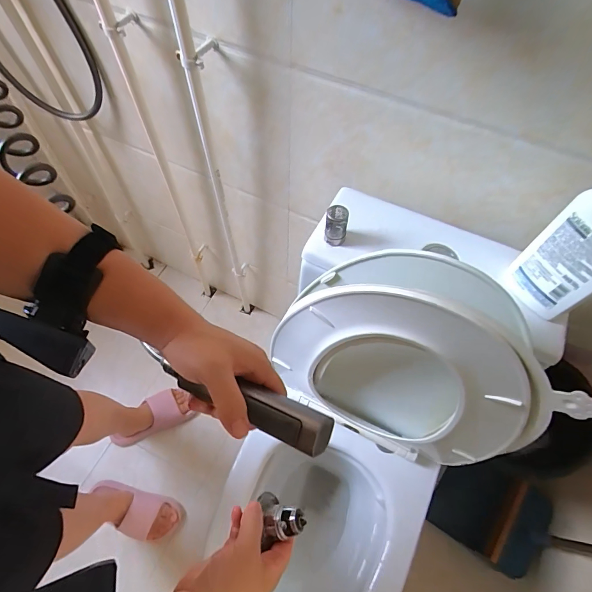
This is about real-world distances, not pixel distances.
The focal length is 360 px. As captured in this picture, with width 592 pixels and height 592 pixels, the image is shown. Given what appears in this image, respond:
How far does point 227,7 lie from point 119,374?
1.160 m

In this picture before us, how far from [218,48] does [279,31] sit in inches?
4.22

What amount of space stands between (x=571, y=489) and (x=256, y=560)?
32.69 inches

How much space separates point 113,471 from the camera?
1.032 meters

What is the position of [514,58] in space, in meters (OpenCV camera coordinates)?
(0.230, -0.250, 0.377)

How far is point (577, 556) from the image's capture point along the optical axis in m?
0.795

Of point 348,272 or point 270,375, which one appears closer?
point 270,375

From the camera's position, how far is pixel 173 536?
3.121 feet

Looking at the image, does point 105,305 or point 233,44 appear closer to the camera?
point 105,305

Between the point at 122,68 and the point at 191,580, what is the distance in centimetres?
76.1

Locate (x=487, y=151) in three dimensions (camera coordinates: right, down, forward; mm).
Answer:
(252, -190, 472)

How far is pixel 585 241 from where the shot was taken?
0.379m

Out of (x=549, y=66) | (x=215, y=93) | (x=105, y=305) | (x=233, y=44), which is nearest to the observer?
(x=105, y=305)

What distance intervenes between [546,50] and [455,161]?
159mm

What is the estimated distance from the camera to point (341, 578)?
2.239 ft

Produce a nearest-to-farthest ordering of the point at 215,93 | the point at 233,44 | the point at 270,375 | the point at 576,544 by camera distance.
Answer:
the point at 270,375, the point at 233,44, the point at 215,93, the point at 576,544

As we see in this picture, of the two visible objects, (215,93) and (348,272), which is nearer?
(348,272)

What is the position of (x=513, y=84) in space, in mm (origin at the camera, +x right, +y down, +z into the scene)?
(240, -234, 396)

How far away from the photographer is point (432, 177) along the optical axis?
54.2 centimetres

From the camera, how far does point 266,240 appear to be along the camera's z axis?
92.9cm

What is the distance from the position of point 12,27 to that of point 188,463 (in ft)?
3.664

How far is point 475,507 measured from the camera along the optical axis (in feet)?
3.043

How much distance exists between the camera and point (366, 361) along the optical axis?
53.8cm
